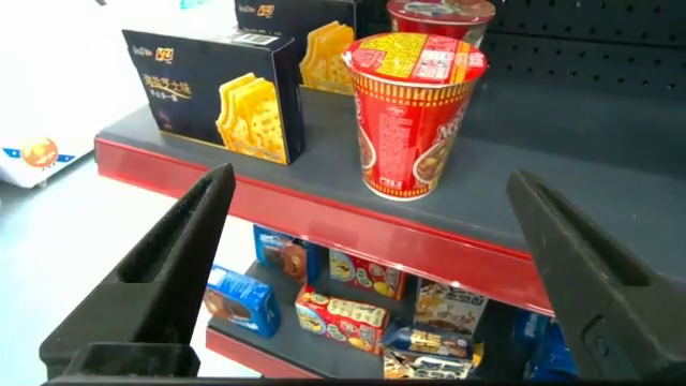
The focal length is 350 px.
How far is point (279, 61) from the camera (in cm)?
26.3
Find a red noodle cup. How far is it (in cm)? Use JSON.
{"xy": [415, 70], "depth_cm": 22.1}
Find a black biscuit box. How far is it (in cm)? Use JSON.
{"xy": [220, 79], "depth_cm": 28.7}
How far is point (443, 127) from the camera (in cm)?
23.4
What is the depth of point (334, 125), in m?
0.362
